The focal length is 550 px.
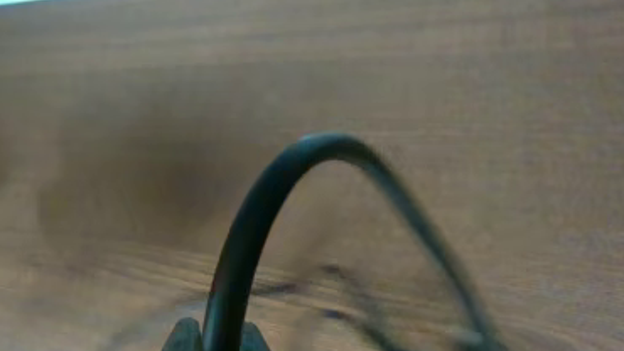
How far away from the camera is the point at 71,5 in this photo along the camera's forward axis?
0.78 metres

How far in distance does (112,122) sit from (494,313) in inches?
18.22

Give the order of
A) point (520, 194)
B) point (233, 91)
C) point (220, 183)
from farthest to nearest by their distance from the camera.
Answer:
point (233, 91)
point (220, 183)
point (520, 194)

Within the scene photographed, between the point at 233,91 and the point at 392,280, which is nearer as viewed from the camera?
the point at 392,280

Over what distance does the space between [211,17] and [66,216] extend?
305mm

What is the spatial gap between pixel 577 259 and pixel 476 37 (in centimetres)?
23.1

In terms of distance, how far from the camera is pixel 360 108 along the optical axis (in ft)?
1.84

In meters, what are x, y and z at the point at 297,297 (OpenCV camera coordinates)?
(-0.014, 0.107, 0.488)

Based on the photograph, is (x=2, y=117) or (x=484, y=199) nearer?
(x=484, y=199)

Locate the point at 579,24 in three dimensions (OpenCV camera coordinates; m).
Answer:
(0.242, -0.140, 0.540)

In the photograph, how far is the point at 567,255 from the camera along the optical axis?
0.45 metres

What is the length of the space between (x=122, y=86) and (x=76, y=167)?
120 mm

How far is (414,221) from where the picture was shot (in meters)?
0.49

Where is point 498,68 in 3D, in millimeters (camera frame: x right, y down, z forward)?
(171, -101, 540)

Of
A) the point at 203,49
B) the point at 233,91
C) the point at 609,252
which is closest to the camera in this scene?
the point at 609,252

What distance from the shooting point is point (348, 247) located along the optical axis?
0.50 metres

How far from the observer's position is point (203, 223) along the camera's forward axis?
547 millimetres

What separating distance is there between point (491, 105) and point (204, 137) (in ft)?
0.95

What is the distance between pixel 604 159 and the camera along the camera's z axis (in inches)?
18.81

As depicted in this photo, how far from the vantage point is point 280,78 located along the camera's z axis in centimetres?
60.5

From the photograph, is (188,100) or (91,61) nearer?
(188,100)

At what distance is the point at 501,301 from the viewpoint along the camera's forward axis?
44.8 centimetres

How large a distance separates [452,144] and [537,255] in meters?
0.12
